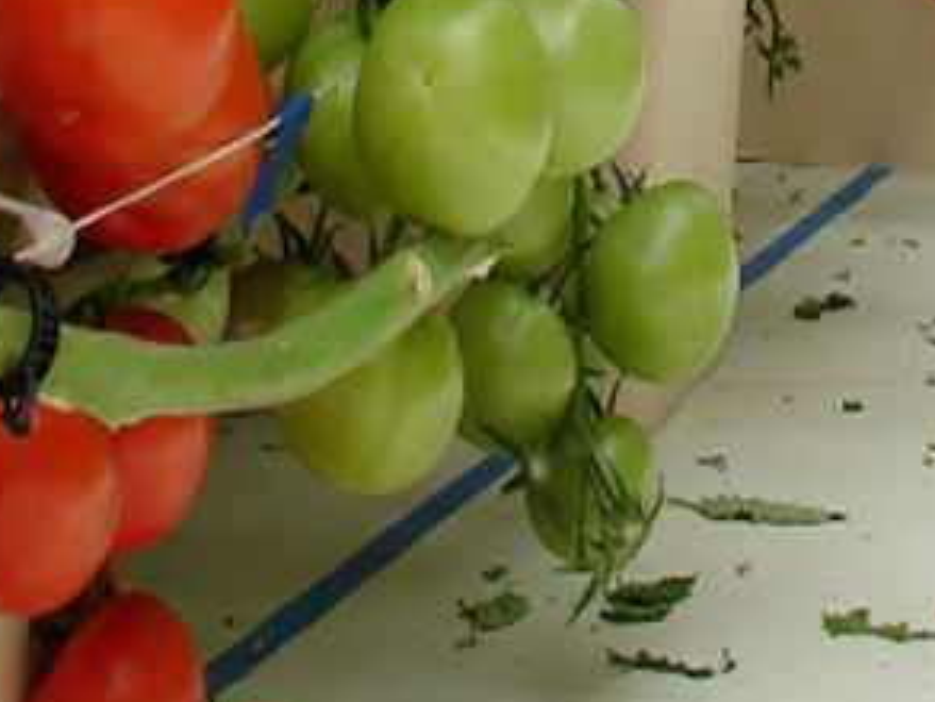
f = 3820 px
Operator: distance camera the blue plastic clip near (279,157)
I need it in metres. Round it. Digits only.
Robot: 1.11
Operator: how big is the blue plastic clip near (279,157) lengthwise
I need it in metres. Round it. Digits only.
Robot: 0.04
